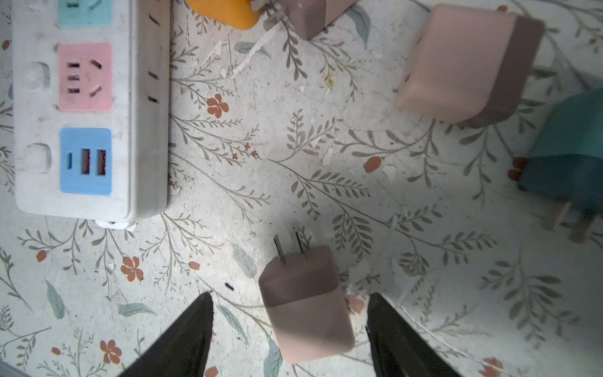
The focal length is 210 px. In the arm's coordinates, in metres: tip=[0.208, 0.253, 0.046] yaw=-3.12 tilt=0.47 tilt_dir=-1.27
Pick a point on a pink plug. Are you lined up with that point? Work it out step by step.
Pink plug: at (306, 306)
Going straight down, the gripper lands at: (296, 291)
Offset right in the image ≈ 0.005 m
Offset up in the image ≈ -0.007 m
Image right, in the arm's axes = (cos(yaw), sin(yaw)) = (cos(-3.12), sin(-3.12)) = (-1.000, -0.022)
Image up, in the arm's axes = (-sin(yaw), cos(yaw)) = (0.022, -1.000)
Move = offset right × image right + offset up × image up = 0.005 × (-1.000, -0.022) + (-0.007) × (0.022, -1.000) = (-0.005, 0.007) m
New position = tip + move = (0.208, 0.253) + (-0.005, 0.007) = (0.203, 0.260) m
Length of the move = √((-0.005)² + 0.007²) = 0.009 m
Lined up (within 0.02 m)? 0.009 < 0.02, so yes
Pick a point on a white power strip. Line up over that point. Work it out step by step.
White power strip: at (143, 130)
Going straight down, the gripper lands at: (296, 291)
Offset right in the image ≈ -0.087 m
Offset up in the image ≈ 0.079 m
Image right, in the arm's axes = (cos(yaw), sin(yaw)) = (cos(-3.12), sin(-3.12)) = (-1.000, -0.022)
Image up, in the arm's axes = (-sin(yaw), cos(yaw)) = (0.022, -1.000)
Move = offset right × image right + offset up × image up = -0.087 × (-1.000, -0.022) + 0.079 × (0.022, -1.000) = (0.089, -0.077) m
New position = tip + move = (0.208, 0.253) + (0.089, -0.077) = (0.297, 0.176) m
Length of the move = √(0.089² + (-0.077)²) = 0.118 m
Lined up already (within 0.02 m)? 0.118 ≥ 0.02, so no
